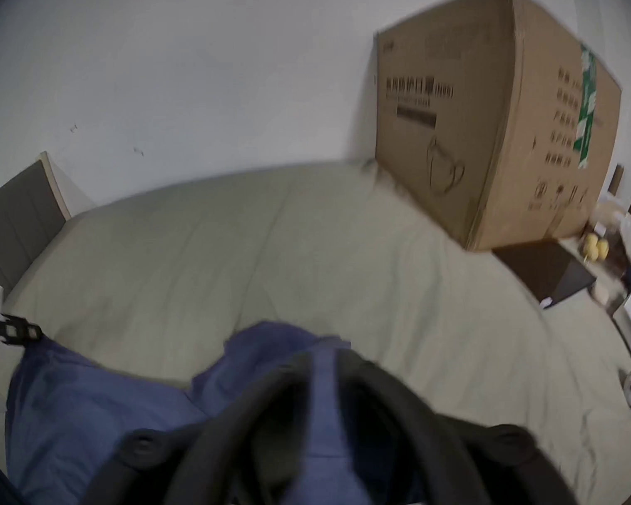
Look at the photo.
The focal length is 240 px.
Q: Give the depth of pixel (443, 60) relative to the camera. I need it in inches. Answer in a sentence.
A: The camera is separated from pixel (443, 60) by 12.7in.
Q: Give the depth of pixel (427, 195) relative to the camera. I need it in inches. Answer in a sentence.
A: The camera is separated from pixel (427, 195) by 20.3in.
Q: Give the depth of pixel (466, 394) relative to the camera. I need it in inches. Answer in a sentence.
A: The camera is separated from pixel (466, 394) by 7.8in.
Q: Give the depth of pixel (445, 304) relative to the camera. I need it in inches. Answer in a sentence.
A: The camera is separated from pixel (445, 304) by 11.9in.
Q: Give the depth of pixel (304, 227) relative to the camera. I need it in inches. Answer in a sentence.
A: The camera is separated from pixel (304, 227) by 18.8in.
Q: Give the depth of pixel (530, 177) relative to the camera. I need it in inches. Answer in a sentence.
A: The camera is separated from pixel (530, 177) by 11.3in.
